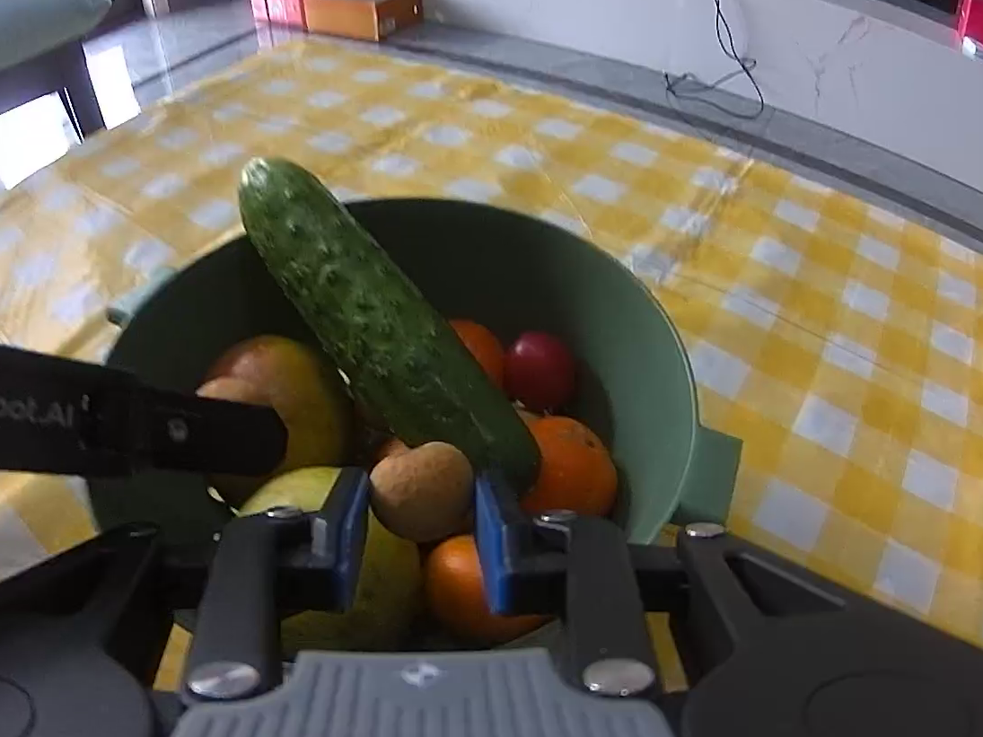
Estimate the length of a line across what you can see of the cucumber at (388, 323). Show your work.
Physical span: about 3.6 cm
Endpoints: (337, 364), (423, 297)
Apparent span = sqrt((423 - 337)^2 + (364 - 297)^2) = 109 px
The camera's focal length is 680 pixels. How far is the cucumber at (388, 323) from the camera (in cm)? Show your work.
Distance from the camera = focal length * physical span / apparent span = 680 * 3.6 / 109 = 22.5 cm
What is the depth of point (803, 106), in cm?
136.6
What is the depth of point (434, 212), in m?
0.28
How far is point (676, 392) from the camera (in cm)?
20.2
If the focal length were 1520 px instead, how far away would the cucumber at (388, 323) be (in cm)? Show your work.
Distance from the camera = focal length * physical span / apparent span = 1520 * 3.6 / 109 = 50.2 cm
